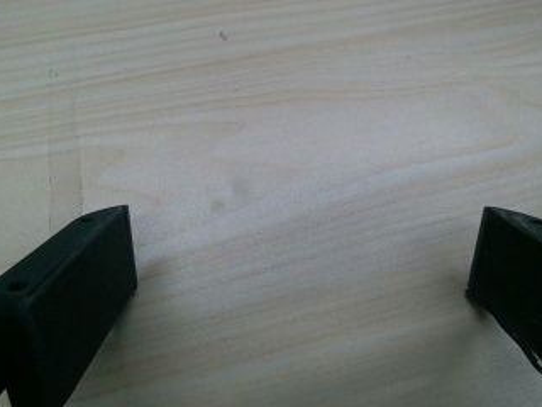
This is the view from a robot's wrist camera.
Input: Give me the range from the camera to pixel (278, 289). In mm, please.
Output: 97 millimetres
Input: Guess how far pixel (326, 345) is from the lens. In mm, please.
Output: 91 millimetres
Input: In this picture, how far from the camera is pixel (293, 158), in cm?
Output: 11.6 centimetres
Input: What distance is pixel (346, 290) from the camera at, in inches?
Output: 3.8 inches
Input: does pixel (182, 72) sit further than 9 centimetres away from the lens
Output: Yes
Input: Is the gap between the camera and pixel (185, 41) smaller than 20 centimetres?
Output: Yes
